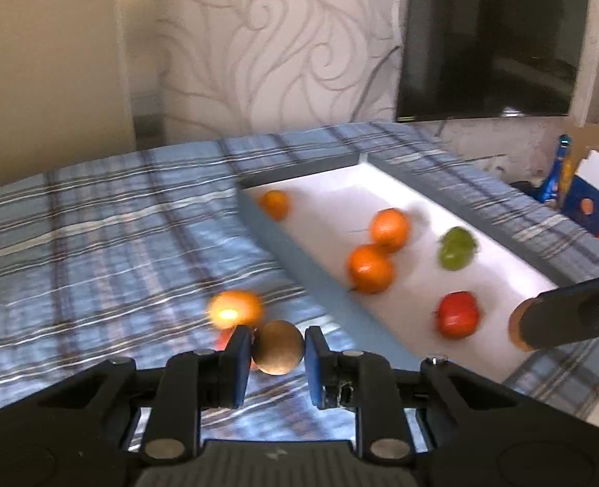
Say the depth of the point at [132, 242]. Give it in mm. roughly 354 mm
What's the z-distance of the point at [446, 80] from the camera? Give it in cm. roughly 75.0 cm
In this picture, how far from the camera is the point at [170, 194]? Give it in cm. roughly 43.3 cm
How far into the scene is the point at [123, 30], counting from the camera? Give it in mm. roughly 441 mm
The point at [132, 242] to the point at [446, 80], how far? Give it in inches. roughly 28.6 in
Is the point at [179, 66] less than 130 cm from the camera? yes
